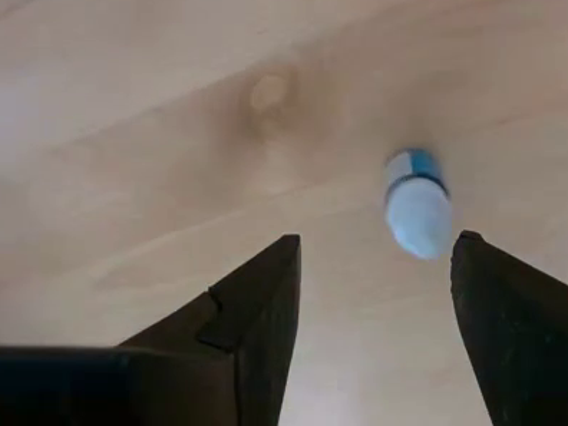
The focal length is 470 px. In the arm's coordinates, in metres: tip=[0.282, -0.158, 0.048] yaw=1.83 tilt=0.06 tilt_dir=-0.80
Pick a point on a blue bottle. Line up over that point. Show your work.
Blue bottle: pixel (416, 201)
Where the gripper would land: (356, 168)
Offset right in the image ≈ 0.016 m
Offset up in the image ≈ 0.003 m
Image right, in the arm's axes = (cos(yaw), sin(yaw)) = (cos(1.83), sin(1.83)) = (-0.256, 0.967)
Image up, in the arm's axes = (-sin(yaw), cos(yaw)) = (-0.967, -0.256)
Move = offset right · image right + offset up · image up = 0.016 · (-0.256, 0.967) + 0.003 · (-0.967, -0.256) = (-0.007, 0.015) m
Target = tip + move = (0.282, -0.158) + (-0.007, 0.015) = (0.275, -0.143) m
Length of the move = √((-0.007)² + 0.015²) = 0.017 m
Already lined up (within 0.02 m)? 0.017 < 0.02, so yes
